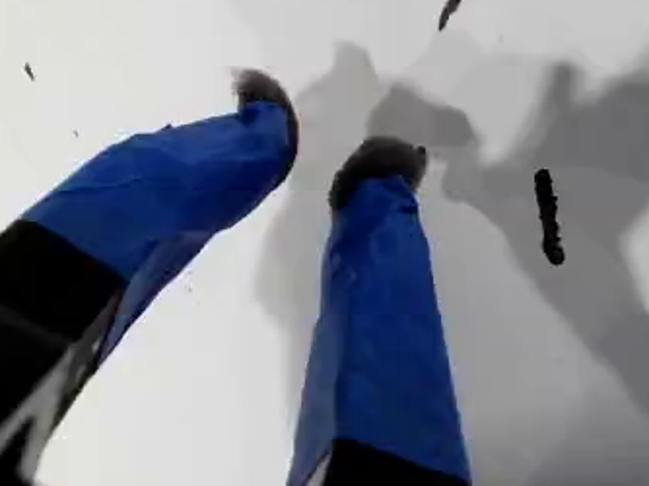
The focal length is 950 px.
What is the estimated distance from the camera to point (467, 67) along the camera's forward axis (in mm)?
181

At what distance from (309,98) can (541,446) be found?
8.5cm

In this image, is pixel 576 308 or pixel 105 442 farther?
pixel 105 442

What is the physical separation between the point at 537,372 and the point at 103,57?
121 millimetres

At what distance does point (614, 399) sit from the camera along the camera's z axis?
0.591 feet

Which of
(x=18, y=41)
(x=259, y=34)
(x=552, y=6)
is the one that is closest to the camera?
(x=552, y=6)

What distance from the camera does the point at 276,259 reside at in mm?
211

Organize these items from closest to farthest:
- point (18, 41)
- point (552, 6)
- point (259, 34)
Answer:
point (552, 6) < point (259, 34) < point (18, 41)

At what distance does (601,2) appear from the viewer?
16.7 cm

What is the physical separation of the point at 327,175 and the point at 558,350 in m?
0.06

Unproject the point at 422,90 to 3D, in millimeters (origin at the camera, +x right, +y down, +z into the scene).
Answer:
(19, -30, 186)

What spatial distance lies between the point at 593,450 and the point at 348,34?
9.5 centimetres

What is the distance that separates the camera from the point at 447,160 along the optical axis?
7.35 inches

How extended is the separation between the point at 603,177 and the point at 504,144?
19mm

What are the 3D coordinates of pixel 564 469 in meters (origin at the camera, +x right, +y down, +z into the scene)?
(0.048, 0.045, 0.188)

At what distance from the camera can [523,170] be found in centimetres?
18.0

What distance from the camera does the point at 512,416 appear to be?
0.19 metres

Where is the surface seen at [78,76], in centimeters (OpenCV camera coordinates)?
(-5.8, -3.9, 22.7)

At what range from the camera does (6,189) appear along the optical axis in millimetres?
246

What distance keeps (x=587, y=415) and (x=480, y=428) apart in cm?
2.3

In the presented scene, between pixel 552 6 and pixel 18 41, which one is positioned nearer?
pixel 552 6

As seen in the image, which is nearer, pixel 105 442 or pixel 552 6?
pixel 552 6

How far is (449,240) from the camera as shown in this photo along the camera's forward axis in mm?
190
